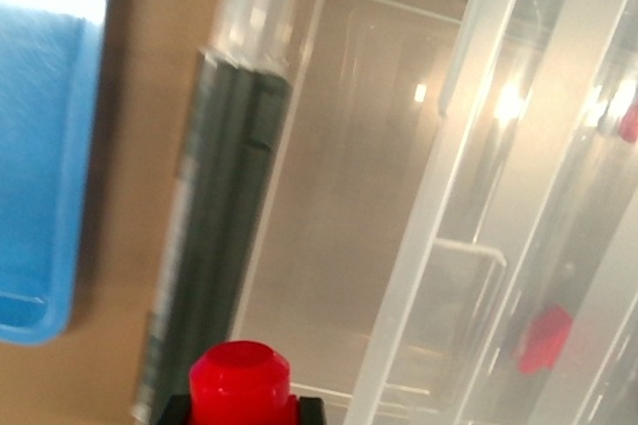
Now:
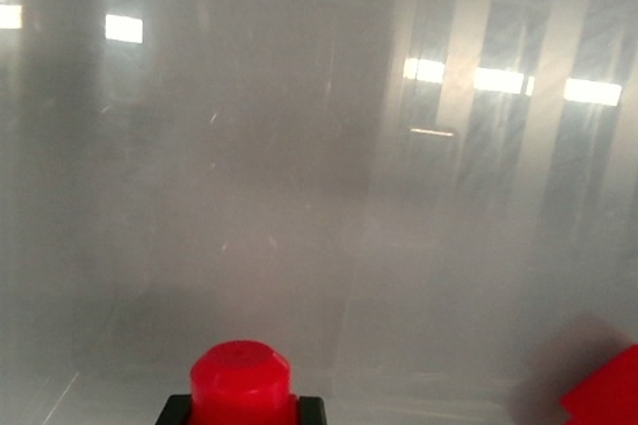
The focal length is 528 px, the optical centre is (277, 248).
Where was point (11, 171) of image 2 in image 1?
[280, 192]
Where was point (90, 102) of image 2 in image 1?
[323, 166]
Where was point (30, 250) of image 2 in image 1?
[279, 229]
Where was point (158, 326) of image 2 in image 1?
[331, 270]
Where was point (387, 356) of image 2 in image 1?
[435, 295]
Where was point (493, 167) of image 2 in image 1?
[495, 213]
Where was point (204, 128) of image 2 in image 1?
[371, 183]
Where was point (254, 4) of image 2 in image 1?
[403, 134]
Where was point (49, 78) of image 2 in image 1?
[307, 154]
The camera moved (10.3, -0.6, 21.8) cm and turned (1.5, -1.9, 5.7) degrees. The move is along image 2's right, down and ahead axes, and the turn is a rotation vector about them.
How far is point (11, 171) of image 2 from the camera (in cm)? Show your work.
Same point in image 1: (280, 192)
Lens distortion: small
Corrected for the turn = (280, 192) rotated by (-1.5, 1.9, -5.7) degrees = (293, 205)
Disparity in x = 293 − 11 = 282 px
Pixels from centre = 293 − 277 = 16 px
Depth = (focal length × move right − pixels from centre × move ahead) / disparity = (528 × 10.3 − 16 × 21.8) / 282 = (5438.4 − 348.8) / 282 = 5089.6 / 282 = 18.0 cm
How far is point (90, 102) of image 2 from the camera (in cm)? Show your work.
Same point in image 1: (323, 166)
Lens distortion: small
Corrected for the turn = (323, 166) rotated by (-1.5, 1.9, -5.7) degrees = (333, 175)
Disparity in x = 333 − 90 = 243 px
Pixels from centre = 333 − 277 = 56 px
Depth = (focal length × move right − pixels from centre × move ahead) / disparity = (528 × 10.3 − 56 × 21.8) / 243 = (5438.4 − 1220.8) / 243 = 4217.6 / 243 = 17.4 cm
